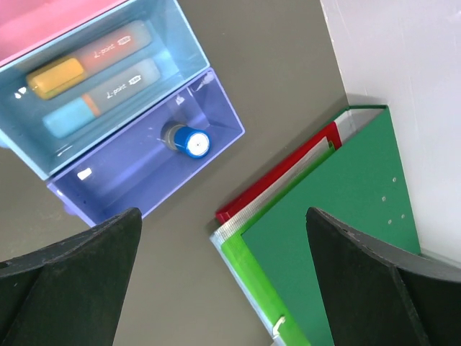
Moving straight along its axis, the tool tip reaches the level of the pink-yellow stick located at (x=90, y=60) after 165 mm.
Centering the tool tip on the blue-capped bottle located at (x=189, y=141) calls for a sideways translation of 35 mm to the left.
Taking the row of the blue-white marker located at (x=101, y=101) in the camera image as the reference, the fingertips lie below it.
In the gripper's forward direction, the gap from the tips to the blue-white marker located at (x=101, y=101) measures 144 mm.
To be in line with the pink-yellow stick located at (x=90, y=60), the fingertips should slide 124 mm to the left.
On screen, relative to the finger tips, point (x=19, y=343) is lower.
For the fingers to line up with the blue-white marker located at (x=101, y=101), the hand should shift 117 mm to the left.
